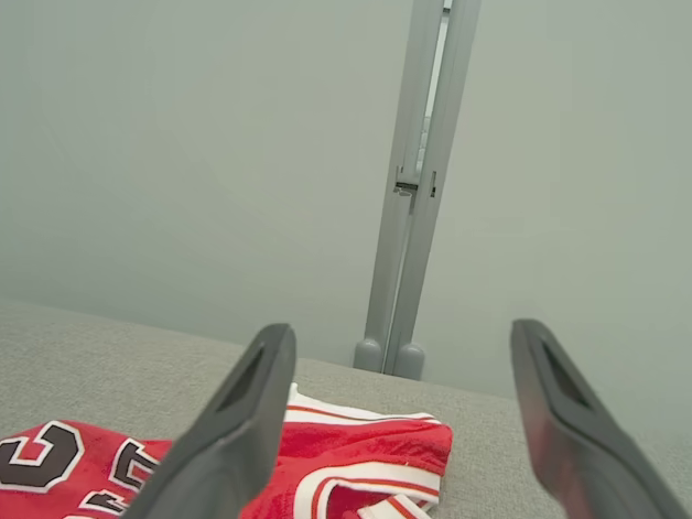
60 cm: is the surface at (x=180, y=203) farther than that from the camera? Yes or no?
Yes.

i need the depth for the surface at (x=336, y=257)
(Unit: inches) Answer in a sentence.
In camera coordinates, the surface at (x=336, y=257) has a depth of 30.7 in.

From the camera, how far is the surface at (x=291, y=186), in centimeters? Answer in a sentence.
The camera sees the surface at (x=291, y=186) at a depth of 76.1 cm.

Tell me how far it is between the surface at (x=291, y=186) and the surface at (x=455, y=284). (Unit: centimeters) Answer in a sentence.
The actual distance between the surface at (x=291, y=186) and the surface at (x=455, y=284) is close to 26.8 cm.

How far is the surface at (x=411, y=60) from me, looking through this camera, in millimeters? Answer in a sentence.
From where the picture was taken, the surface at (x=411, y=60) is about 685 mm away.

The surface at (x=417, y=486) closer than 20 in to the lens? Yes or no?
Yes.

